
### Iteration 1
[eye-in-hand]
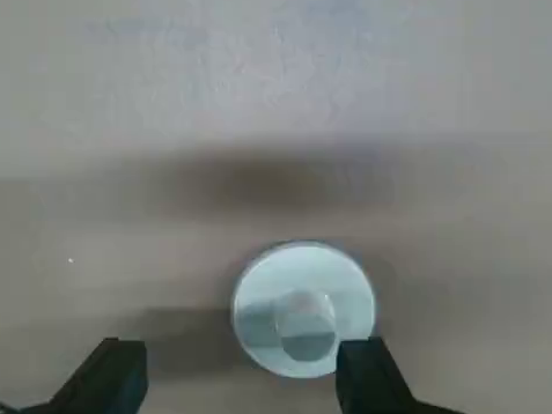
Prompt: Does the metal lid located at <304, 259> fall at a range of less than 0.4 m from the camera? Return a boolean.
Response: True

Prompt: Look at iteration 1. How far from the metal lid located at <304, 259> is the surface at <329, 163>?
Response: Approximately 0.041 m.


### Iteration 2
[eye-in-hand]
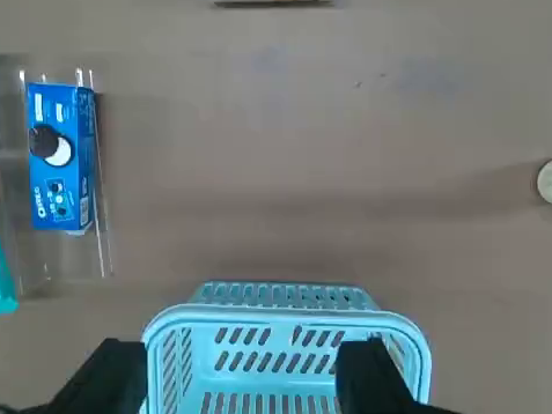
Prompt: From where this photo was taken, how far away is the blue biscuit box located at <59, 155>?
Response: Approximately 0.532 m.

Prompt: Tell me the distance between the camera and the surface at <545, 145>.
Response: Approximately 0.615 m.

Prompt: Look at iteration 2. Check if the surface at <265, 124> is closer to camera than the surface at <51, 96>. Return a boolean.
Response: False

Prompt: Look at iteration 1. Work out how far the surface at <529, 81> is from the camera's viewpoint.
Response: Approximately 0.180 m.

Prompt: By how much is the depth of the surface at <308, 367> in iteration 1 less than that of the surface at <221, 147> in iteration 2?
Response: 0.421 m.

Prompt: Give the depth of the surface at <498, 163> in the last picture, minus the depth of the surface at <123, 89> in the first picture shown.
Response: 0.441 m.

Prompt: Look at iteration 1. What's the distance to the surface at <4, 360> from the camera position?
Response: Approximately 0.198 m.

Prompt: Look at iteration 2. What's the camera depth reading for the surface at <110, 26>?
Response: Approximately 0.582 m.

